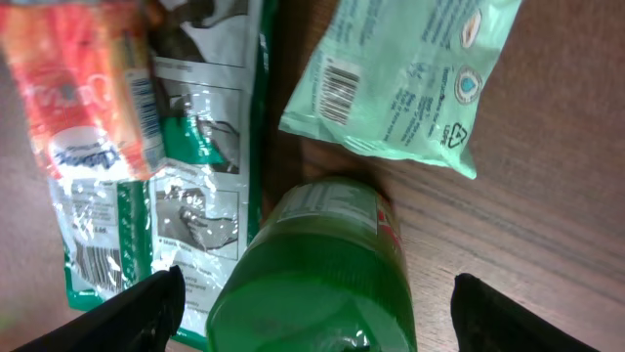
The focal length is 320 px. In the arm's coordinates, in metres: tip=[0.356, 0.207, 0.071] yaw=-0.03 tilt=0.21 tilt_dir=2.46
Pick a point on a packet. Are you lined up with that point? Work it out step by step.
Packet: pixel (385, 98)
Spot straight below the gripper: (309, 291)
Error right in the picture ≈ 0.020 m
Error up in the picture ≈ 0.055 m
Picture right, in the arm's axes = (cos(yaw), sin(yaw)) = (cos(-0.03), sin(-0.03)) = (1.000, -0.030)
Picture up, in the arm's axes = (-sin(yaw), cos(yaw)) = (0.030, 1.000)
Move = error right × picture right + error up × picture up = 0.020 × (1.000, -0.030) + 0.055 × (0.030, 1.000) = (0.022, 0.054) m
Goal = tip + move = (0.356, 0.207) + (0.022, 0.054) = (0.378, 0.261) m
Length of the move = √(0.022² + 0.054²) = 0.058 m
Lined up (within 0.02 m)? 0.058 ≥ 0.02, so no
